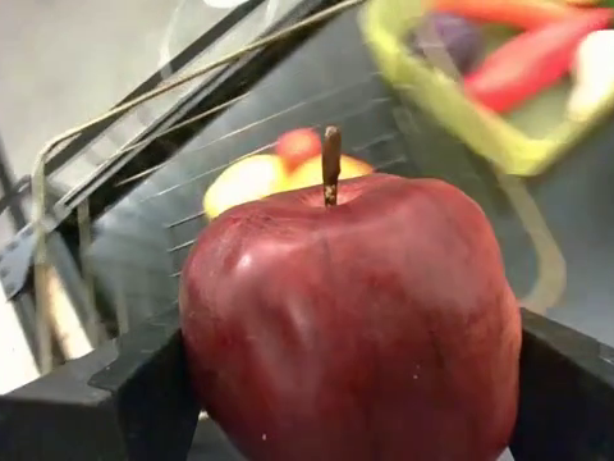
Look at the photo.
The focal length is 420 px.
- Estimate the extra distance from the camera to the point at 13,182 compared with the point at 523,379. Measure in cm. Digits only.
= 156.6
- What's the as-the-crow-flies distance from the point at 13,182 to the point at 88,319 (cm)? Digits only.
= 162.2
- Could you estimate how far the point at 88,319 is from the camera (cm)? Digits only.
= 38.1
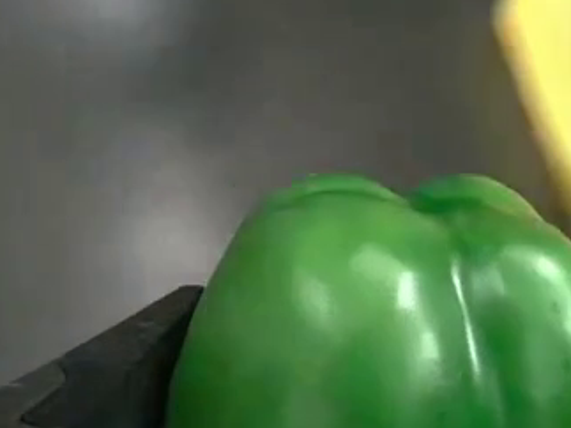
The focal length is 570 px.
- Estimate the extra distance from the camera to the point at 18,59 compared with the point at 499,336. Measure in cm. Digits only.
= 20.4
- What's the as-the-crow-flies distance from the point at 499,336 to the point at 432,89 (cm)? Digits only.
= 21.9
- Could you estimate how far the point at 98,129 is from the camera (cm)? Digits only.
= 26.9
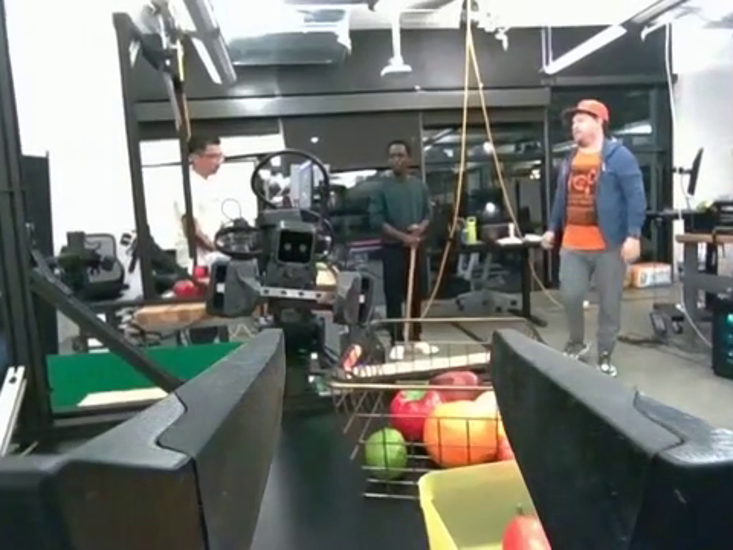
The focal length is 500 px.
- Estimate the extra distance from the camera to the point at 153,136 compared with the point at 32,265. Measure in cm. Digits only.
= 356.5
- What's the as-the-crow-flies distance from the point at 477,452 to the point at 32,265 (cm)? Digits only.
= 61.0
- Could you estimate how far the point at 477,452 is from the camera (cm)? Digits only.
= 50.2
